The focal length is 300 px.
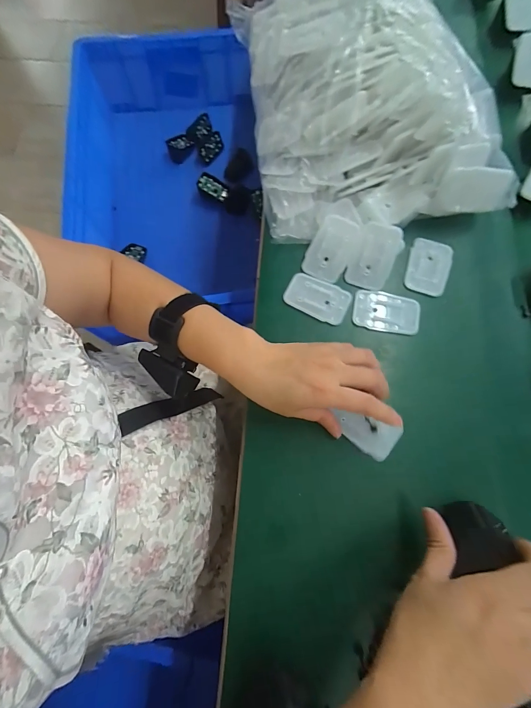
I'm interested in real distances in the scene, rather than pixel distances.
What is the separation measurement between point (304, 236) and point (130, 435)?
283 mm

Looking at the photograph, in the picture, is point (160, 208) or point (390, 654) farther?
point (160, 208)

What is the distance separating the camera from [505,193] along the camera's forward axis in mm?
323

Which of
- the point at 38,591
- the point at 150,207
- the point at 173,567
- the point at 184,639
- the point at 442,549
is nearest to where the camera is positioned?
the point at 38,591

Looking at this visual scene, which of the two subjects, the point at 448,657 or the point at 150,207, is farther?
the point at 150,207

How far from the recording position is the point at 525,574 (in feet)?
0.628

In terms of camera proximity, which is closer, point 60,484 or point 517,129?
point 60,484

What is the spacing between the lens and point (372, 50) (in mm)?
303

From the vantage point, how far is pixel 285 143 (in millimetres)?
350

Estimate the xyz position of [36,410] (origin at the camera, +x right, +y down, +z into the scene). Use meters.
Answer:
(-0.146, 0.036, 0.194)

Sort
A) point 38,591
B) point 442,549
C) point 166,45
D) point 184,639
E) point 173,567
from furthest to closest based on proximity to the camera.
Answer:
point 166,45 → point 184,639 → point 173,567 → point 442,549 → point 38,591

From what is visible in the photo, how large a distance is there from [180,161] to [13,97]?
1237 millimetres

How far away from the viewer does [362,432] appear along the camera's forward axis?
11.84 inches

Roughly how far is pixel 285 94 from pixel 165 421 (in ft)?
1.328

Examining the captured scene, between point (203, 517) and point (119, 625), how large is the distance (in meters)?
0.120

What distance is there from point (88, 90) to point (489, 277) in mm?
858

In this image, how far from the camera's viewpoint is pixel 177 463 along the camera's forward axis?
1.063 ft

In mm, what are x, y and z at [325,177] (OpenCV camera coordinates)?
(65, -192, 332)

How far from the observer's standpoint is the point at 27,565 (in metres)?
0.180

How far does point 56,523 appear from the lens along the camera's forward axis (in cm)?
19.2

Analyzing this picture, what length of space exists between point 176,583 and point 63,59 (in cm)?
198.3

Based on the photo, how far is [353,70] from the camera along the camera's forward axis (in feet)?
1.006

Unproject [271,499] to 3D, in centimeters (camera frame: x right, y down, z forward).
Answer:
(0.6, 14.6, 30.6)
